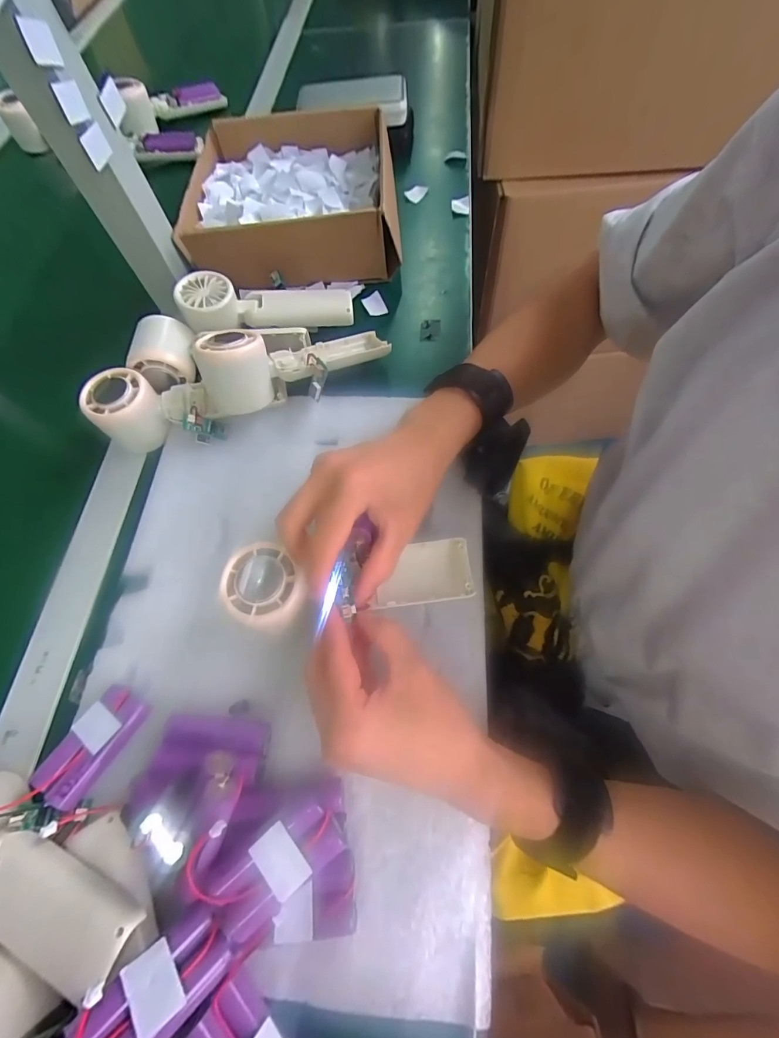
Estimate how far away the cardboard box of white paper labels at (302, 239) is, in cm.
47.3
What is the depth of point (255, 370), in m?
0.338
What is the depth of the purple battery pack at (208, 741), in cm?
27.0
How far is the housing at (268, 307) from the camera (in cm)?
41.0
